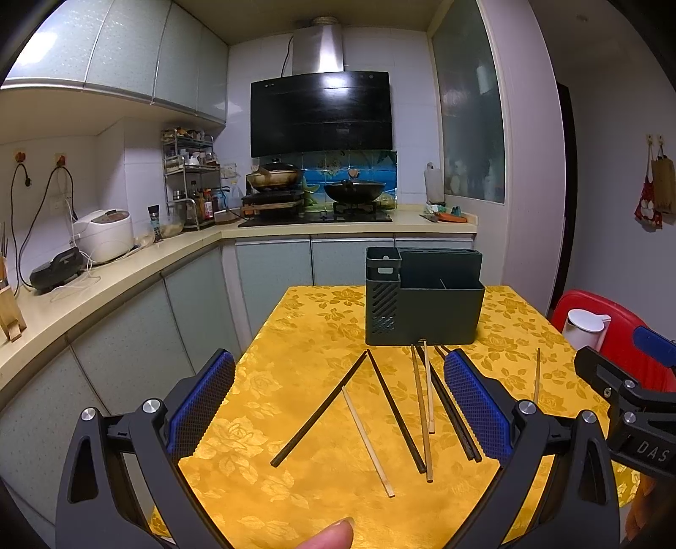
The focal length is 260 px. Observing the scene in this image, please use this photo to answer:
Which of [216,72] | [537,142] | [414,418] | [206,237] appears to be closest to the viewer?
[414,418]

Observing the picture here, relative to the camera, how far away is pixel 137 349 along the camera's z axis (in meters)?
0.585

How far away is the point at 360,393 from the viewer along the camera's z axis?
0.348m

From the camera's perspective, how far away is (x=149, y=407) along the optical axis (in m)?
0.062

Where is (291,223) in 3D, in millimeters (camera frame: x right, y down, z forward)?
(-207, -256, 1139)

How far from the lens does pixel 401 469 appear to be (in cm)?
22.4

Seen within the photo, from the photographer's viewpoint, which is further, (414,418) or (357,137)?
(357,137)

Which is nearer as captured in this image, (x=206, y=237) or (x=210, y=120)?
(x=206, y=237)

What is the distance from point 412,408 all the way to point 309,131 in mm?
1468

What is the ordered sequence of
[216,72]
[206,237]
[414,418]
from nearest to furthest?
[414,418], [206,237], [216,72]

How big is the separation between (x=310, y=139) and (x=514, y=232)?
1.168 meters

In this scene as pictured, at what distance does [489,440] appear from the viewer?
0.212ft

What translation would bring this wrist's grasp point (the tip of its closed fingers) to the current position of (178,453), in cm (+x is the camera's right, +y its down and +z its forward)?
(-4.9, 1.9, -7.5)

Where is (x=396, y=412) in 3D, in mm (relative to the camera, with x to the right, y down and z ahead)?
(77, 172, 304)

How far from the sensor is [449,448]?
24.0 cm

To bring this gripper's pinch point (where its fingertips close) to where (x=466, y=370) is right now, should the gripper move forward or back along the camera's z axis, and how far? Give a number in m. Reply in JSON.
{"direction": "back", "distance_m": 0.040}

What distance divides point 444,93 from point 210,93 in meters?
1.431

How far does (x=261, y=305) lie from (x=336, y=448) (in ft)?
3.503

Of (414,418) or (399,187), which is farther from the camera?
(399,187)

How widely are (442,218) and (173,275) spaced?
45.88 inches

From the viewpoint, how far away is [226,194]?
1489 mm

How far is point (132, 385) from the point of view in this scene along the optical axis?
53.8 centimetres

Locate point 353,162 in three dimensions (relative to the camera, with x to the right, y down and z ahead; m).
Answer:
(0.101, -0.733, 1.496)

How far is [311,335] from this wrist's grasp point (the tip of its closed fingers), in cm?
37.9

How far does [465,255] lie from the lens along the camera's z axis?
16.39 inches

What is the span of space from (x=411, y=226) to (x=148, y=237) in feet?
3.926

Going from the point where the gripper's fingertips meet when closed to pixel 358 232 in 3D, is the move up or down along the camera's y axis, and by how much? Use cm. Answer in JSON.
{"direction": "up", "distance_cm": 24.0}
